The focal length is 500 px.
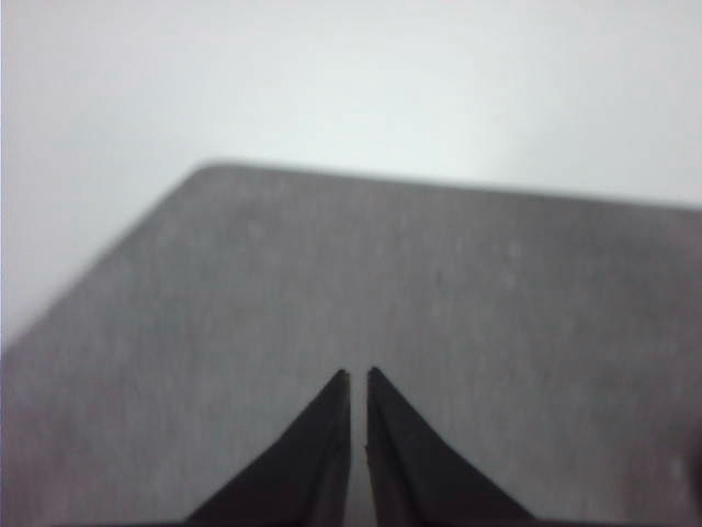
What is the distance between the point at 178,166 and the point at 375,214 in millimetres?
325

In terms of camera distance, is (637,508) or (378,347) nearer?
(637,508)

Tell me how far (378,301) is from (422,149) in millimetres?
323

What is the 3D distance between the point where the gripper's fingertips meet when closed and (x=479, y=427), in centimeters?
26.6

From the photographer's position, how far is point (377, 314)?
0.463 m

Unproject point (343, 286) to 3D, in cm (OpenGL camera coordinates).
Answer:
(-1.5, -2.2, -49.8)

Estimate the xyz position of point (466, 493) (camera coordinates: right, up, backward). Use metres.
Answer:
(0.015, -0.033, -0.072)

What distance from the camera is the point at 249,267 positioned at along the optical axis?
0.515 metres

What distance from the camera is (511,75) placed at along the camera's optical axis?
0.665 meters

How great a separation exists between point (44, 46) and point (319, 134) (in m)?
0.387

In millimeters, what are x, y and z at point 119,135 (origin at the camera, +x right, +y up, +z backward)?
(-351, 188, -732)

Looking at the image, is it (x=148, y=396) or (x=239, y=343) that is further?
(x=239, y=343)

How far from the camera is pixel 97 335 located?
41.1 centimetres

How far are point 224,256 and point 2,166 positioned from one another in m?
0.483

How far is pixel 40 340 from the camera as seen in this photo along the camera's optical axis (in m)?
0.402

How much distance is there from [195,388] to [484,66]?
21.24 inches

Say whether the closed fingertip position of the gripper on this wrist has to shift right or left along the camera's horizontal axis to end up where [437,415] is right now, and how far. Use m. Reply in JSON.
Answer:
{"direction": "right", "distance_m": 0.056}

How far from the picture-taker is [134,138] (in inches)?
28.90

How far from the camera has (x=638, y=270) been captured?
57.1 cm

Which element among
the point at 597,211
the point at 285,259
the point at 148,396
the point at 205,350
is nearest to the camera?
the point at 148,396

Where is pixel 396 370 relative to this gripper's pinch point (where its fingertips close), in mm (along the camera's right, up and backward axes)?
(29, -56, -279)

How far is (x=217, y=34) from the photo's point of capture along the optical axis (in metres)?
0.661

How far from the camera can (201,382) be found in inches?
14.80

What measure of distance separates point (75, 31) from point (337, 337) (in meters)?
0.568

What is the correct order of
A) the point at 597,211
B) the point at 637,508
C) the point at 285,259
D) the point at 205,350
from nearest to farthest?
the point at 637,508
the point at 205,350
the point at 285,259
the point at 597,211

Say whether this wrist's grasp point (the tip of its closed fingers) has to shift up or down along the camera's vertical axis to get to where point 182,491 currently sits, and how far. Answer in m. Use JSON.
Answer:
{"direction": "down", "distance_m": 0.107}

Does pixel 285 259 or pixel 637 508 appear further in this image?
pixel 285 259
